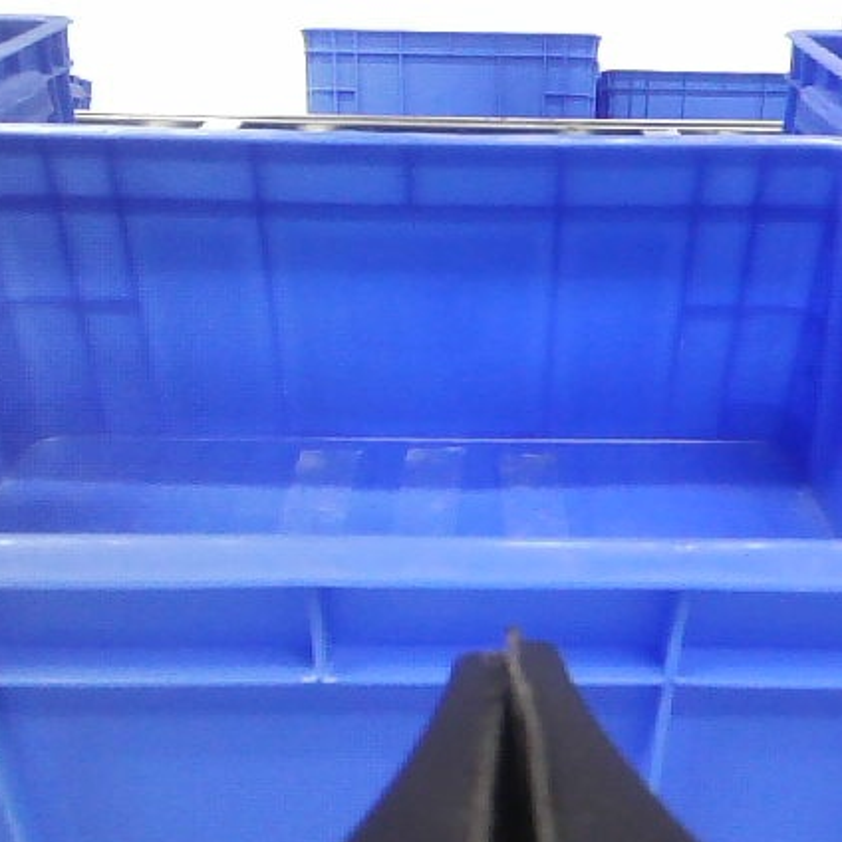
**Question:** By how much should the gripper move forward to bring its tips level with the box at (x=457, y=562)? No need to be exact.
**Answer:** 52 mm.

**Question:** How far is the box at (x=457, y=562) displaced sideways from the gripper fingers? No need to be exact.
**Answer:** Left by 8 mm.

